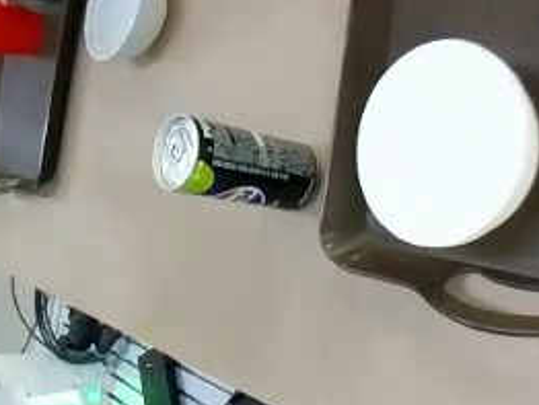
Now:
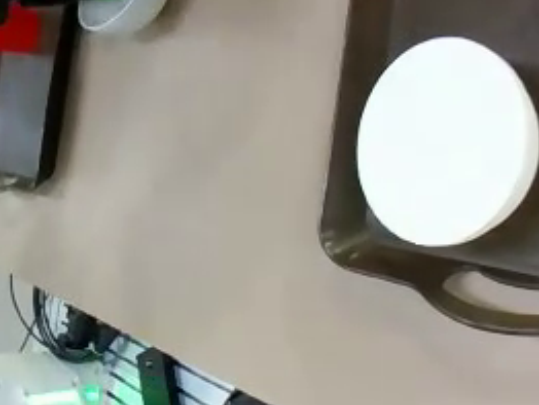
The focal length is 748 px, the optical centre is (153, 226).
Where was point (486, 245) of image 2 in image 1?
[486, 247]
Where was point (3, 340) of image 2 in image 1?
[4, 341]
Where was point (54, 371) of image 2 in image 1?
[55, 372]
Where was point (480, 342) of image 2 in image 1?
[481, 343]
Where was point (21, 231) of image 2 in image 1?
[23, 232]
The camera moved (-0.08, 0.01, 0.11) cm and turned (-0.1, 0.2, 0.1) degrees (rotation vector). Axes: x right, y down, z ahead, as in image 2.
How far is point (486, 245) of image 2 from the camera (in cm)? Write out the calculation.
Match in image 1: (486, 247)
Lens distortion: too large to triangulate
Depth by eye ≈ 41.0 cm
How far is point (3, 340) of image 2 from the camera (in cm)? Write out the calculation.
Match in image 1: (4, 341)
Lens distortion: small
Without the rotation = (4, 341) rotated by (0.1, -0.2, -0.1) degrees = (2, 340)
Parallax in x = 2 - 3 = -1 px, too small to triangulate
Depth by eye ≈ 354.6 cm
